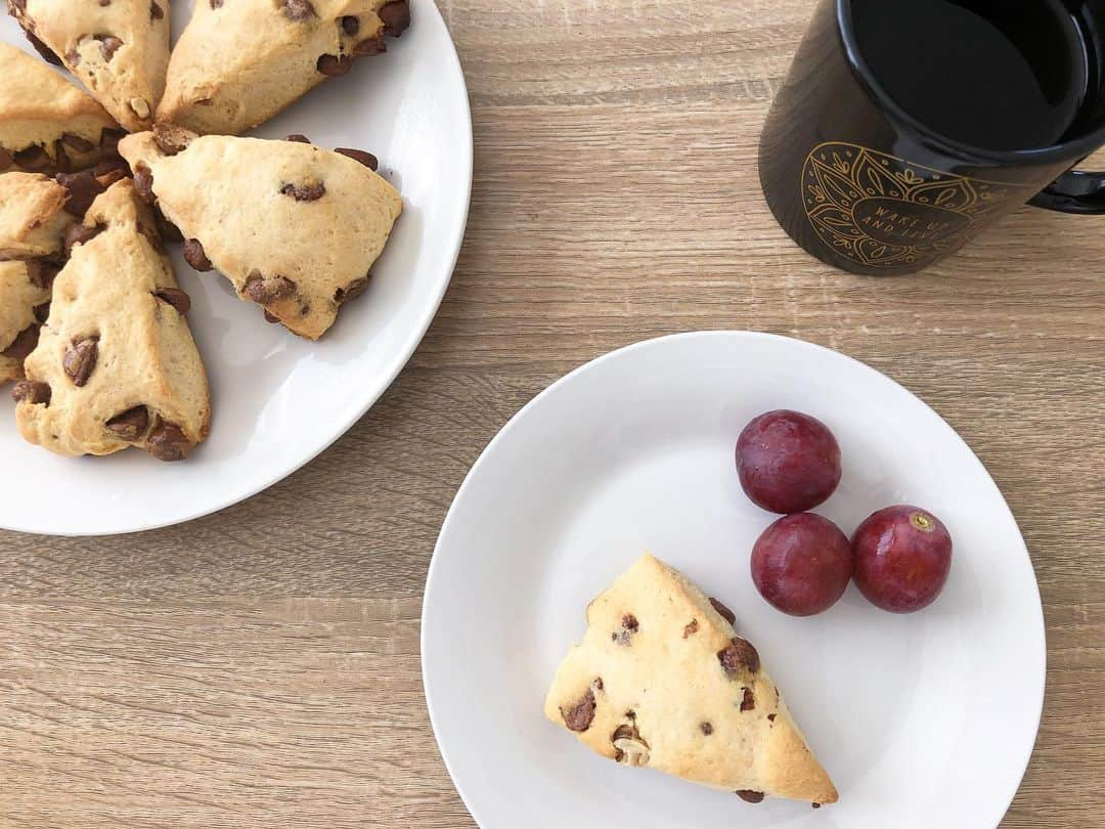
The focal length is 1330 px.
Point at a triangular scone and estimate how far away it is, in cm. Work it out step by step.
Pixel: (681, 692)
Endpoints: (587, 619), (828, 802)
Apparent size = sqrt((828 - 587)^2 + (802 - 619)^2) = 303 px
True size ≈ 9.0 cm
Distance = focal length * true size / apparent size = 1330 * 9.0 / 303 = 39.5 cm
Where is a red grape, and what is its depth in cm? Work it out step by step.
Pixel: (901, 558)
Endpoints: (896, 612), (907, 506)
Apparent size = sqrt((907 - 896)^2 + (612 - 506)^2) = 107 px
True size ≈ 3.2 cm
Distance = focal length * true size / apparent size = 1330 * 3.2 / 107 = 39.8 cm
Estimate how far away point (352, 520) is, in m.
0.444
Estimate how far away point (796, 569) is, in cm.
39.6
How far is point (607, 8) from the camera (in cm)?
46.0
